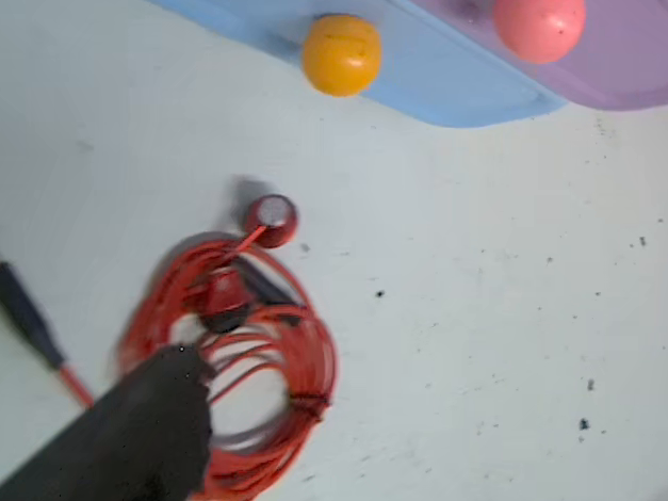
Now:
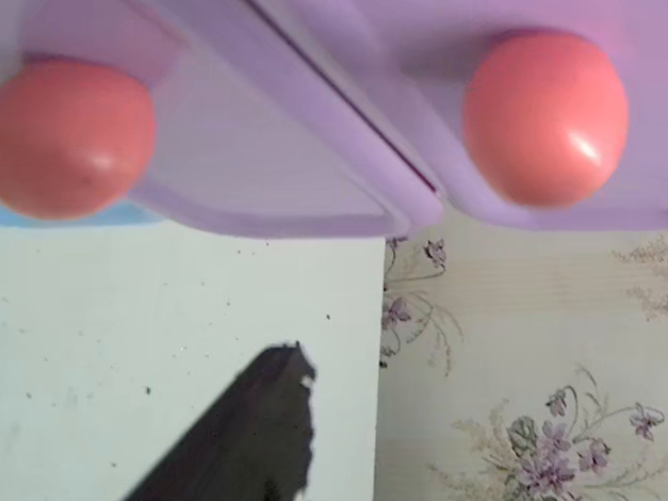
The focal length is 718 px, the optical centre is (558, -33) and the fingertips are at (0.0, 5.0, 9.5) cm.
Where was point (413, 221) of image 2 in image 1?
out of view
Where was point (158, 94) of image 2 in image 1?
out of view
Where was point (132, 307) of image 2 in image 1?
[530, 198]
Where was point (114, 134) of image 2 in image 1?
[567, 6]
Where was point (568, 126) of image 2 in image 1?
out of view
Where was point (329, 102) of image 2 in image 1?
out of view
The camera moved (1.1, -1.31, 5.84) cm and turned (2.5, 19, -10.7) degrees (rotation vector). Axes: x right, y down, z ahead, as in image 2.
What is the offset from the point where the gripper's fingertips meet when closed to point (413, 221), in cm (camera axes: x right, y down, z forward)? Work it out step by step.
Match in image 1: out of view, so can't triangulate
Estimated depth ~ 16.4 cm
Right of the camera ~ -3.3 cm
Down from the camera ~ 5.4 cm
Offset = (right, down, depth) - fingertips = (-3.3, 5.4, 16.4) - (0.0, 5.0, 9.5) = (-3.3, 0.4, 6.9) cm
Would closing now pinch that exact spot? no
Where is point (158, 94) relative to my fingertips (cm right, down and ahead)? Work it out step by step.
Match in image 1: out of view, so can't triangulate
Estimated depth ~ 12.2 cm
Right of the camera ~ -6.8 cm
Down from the camera ~ 2.0 cm
Offset = (right, down, depth) - fingertips = (-6.8, 2.0, 12.2) - (0.0, 5.0, 9.5) = (-6.8, -3.0, 2.7) cm
Would closing now pinch that exact spot? no
